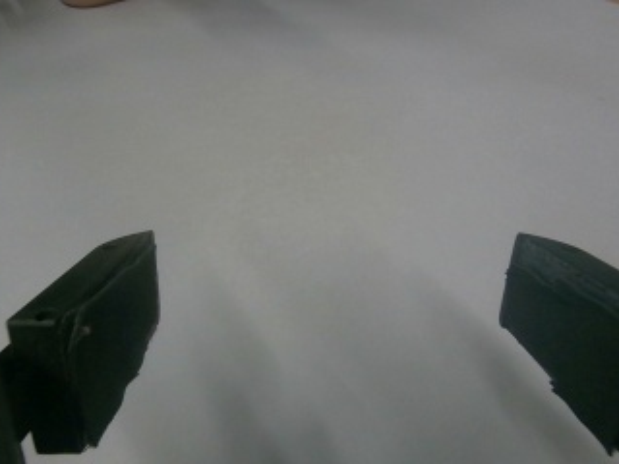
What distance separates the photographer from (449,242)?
0.19m

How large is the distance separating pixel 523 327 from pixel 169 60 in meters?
0.29

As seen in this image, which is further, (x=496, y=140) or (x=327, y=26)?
(x=327, y=26)

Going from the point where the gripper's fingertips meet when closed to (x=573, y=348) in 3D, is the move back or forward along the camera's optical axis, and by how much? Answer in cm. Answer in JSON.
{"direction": "back", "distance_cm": 3.3}

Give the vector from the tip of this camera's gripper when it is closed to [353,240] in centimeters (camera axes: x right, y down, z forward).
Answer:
(1.6, -0.3, 7.8)

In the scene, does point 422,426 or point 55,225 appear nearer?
point 422,426

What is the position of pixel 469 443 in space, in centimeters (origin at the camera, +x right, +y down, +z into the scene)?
(5.1, 6.7, 13.6)

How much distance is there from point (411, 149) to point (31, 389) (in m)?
0.21

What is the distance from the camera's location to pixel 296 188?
0.21 m

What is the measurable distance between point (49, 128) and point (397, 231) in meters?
0.21

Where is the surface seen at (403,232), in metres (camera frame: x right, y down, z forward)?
(0.042, 0.000, 0.195)

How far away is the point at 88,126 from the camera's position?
248mm

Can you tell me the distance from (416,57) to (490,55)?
0.170ft

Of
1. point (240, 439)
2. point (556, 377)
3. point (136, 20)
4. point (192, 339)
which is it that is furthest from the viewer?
point (136, 20)

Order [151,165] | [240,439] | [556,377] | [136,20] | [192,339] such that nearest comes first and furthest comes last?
[556,377] < [240,439] < [192,339] < [151,165] < [136,20]

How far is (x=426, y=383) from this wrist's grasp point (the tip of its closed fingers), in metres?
0.07

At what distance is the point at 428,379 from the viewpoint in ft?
0.49

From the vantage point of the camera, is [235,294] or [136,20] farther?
[136,20]

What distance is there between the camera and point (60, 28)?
0.34 meters

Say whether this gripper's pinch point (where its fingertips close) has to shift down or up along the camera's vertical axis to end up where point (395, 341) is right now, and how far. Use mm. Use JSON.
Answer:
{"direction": "down", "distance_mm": 34}

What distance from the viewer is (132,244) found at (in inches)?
3.26

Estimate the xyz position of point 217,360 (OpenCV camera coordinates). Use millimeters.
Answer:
(-34, 47, 153)

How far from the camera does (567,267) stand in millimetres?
80

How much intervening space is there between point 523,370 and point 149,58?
0.30 m

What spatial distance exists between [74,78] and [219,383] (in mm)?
252

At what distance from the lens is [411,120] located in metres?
0.25

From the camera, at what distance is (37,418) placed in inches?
2.46
